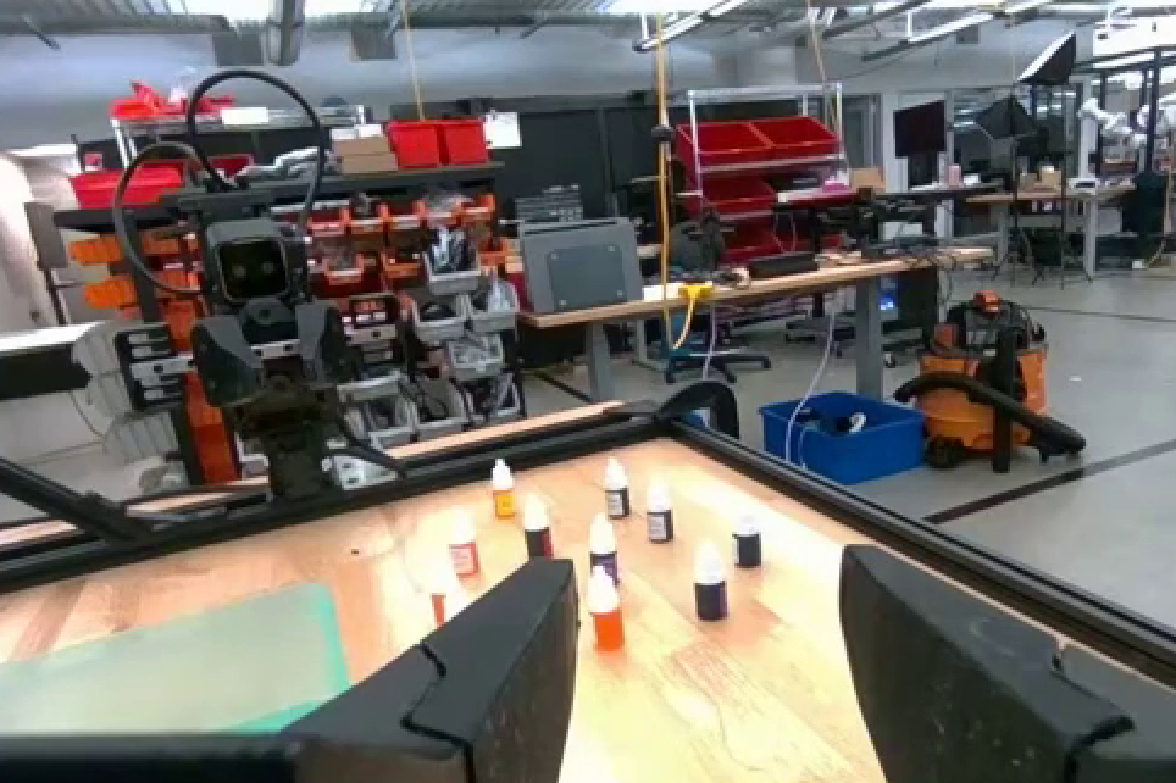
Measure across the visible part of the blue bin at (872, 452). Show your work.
Real span ≈ 57.9 cm
Edge pixels: (764, 439), (923, 439)
Span in pixels = 923 − 764 = 159 px
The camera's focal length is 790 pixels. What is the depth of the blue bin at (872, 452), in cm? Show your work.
Depth = focal length × real span / span in pixels = 790 × 57.9 / 159 = 287.7 cm
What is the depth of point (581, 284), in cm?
245.8
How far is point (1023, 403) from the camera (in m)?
2.77
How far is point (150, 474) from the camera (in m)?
2.95
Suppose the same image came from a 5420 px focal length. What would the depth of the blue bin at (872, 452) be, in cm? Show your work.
Depth = focal length × real span / span in pixels = 5420 × 57.9 / 159 = 1973.7 cm
